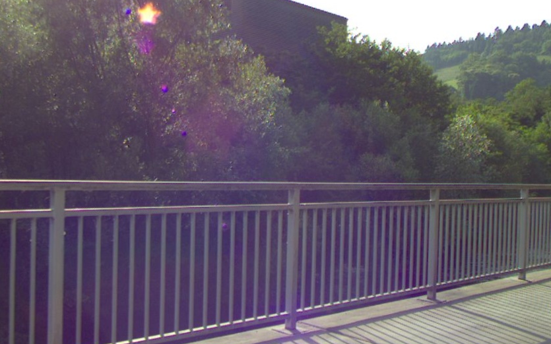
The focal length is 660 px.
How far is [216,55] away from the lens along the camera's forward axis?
2539cm

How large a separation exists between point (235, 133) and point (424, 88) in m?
28.2

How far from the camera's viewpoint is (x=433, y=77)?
5496cm

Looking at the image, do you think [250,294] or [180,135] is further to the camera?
[250,294]

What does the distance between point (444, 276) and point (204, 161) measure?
1804 cm

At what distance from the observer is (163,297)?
28.6 m

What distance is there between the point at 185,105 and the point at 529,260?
2201cm

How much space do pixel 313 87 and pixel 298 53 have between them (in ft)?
37.3

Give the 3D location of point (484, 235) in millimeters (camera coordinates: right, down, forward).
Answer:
(2405, 717, 7943)

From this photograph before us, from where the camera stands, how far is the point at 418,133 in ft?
139

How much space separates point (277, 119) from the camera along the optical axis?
32.9 meters

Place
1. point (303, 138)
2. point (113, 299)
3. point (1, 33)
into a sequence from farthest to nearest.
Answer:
point (303, 138)
point (113, 299)
point (1, 33)

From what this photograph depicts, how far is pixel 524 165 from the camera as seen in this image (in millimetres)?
67335

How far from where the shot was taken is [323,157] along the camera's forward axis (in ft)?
123

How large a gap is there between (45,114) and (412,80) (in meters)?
36.6

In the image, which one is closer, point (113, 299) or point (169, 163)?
point (169, 163)

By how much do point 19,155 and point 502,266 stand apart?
17.1 meters

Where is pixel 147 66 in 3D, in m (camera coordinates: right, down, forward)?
(-4.74, -3.74, 23.89)

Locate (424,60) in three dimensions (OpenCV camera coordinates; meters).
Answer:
(11.96, -8.69, 54.93)

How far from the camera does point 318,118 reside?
1563 inches

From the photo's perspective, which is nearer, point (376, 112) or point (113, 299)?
point (113, 299)

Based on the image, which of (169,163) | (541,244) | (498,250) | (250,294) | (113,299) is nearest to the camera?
(498,250)

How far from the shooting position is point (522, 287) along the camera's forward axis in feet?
25.9
